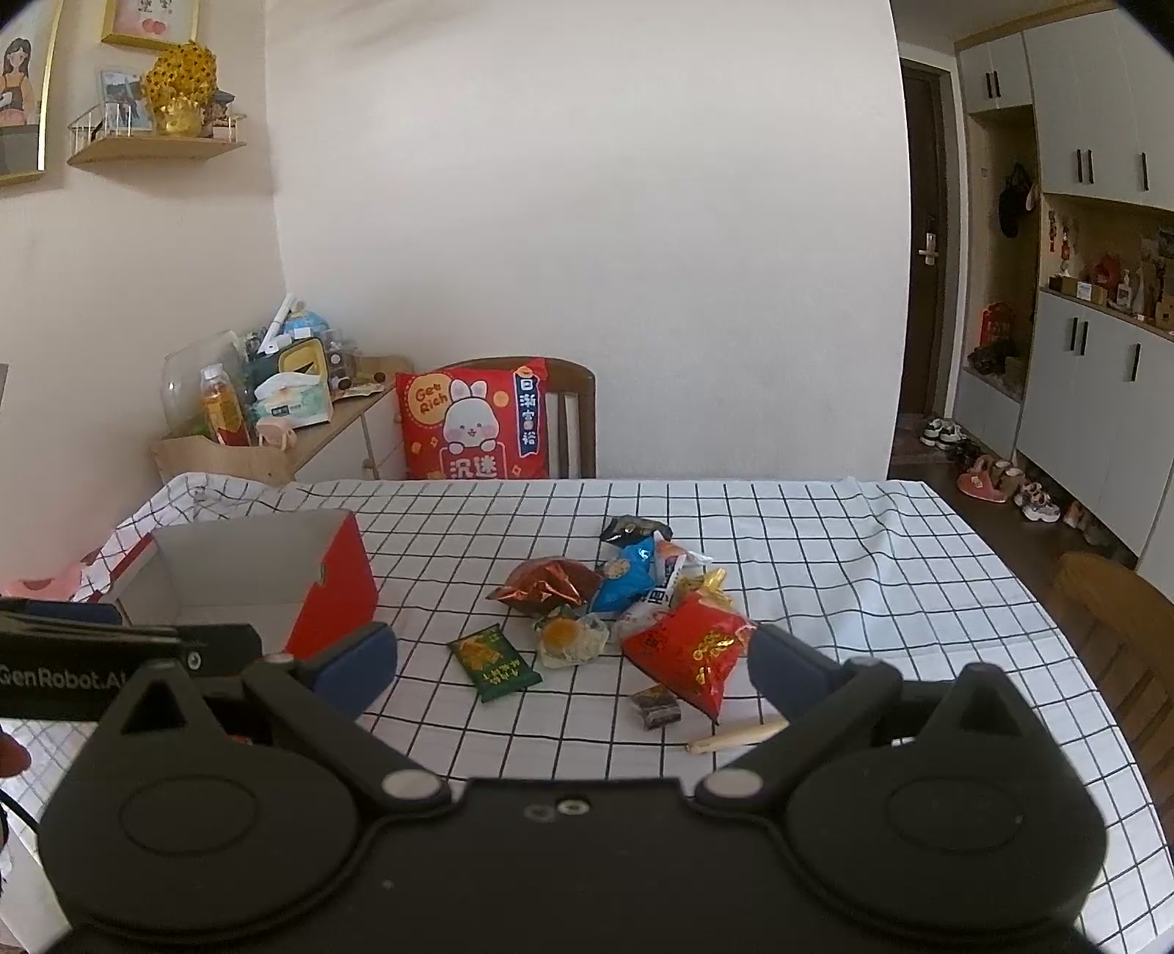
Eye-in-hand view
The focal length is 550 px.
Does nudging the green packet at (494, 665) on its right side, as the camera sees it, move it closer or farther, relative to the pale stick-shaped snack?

farther

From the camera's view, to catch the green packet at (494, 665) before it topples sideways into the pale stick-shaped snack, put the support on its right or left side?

right

